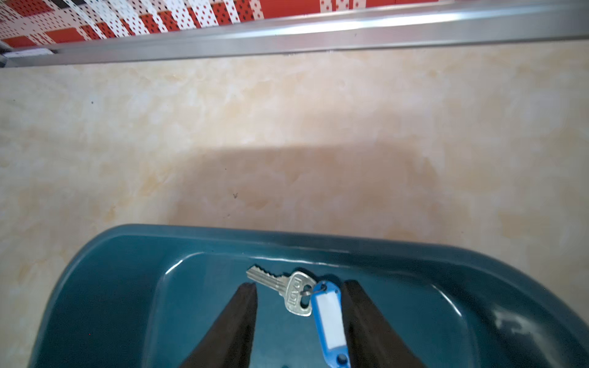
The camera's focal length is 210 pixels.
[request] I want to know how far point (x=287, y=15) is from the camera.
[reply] ~0.242 m
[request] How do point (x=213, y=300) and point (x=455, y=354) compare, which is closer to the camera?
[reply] point (x=455, y=354)
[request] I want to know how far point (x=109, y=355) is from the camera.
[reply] ~0.138 m
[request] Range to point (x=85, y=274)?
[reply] ~0.123 m
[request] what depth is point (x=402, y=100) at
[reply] ~0.164 m
